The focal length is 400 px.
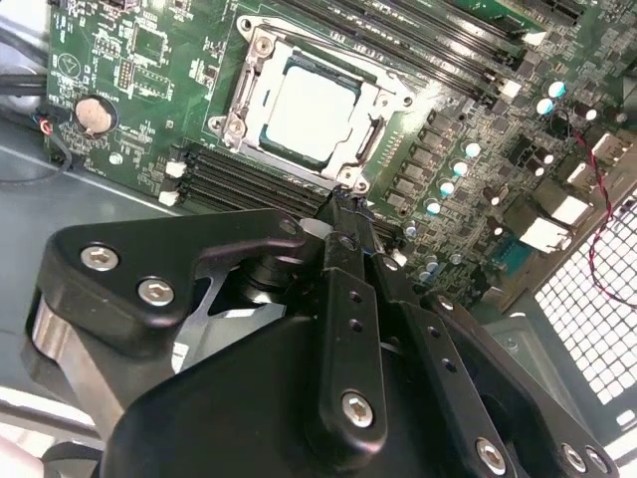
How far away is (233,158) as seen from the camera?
0.24 meters

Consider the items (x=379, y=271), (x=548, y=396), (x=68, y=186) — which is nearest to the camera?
(x=548, y=396)

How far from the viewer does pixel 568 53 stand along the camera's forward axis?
0.20m

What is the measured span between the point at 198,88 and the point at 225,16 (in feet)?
0.13

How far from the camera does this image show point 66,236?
0.07 metres

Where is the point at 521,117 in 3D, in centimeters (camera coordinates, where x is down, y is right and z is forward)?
(-6.6, 11.3, 21.6)

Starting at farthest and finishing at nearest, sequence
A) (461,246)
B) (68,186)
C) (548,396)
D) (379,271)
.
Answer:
(461,246) → (68,186) → (379,271) → (548,396)

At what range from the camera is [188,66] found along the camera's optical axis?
212 millimetres

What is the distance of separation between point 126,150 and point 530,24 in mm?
223

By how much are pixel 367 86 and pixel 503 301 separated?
158mm

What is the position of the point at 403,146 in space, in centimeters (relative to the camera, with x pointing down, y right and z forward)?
(-5.2, 5.0, 22.8)

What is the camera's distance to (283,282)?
11.1 cm

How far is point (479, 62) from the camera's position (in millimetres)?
201

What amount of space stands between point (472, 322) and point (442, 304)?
0.033 ft

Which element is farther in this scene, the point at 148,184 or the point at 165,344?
the point at 148,184

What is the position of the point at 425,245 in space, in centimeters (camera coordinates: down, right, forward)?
(0.6, 7.2, 26.3)

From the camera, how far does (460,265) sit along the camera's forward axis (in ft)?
0.89

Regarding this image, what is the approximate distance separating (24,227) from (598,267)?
29.2cm

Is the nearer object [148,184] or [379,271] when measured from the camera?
[379,271]

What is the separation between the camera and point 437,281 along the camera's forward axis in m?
0.28

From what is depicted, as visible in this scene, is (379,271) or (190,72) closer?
(379,271)

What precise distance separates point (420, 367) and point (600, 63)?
0.21 meters

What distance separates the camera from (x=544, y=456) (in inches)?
3.04
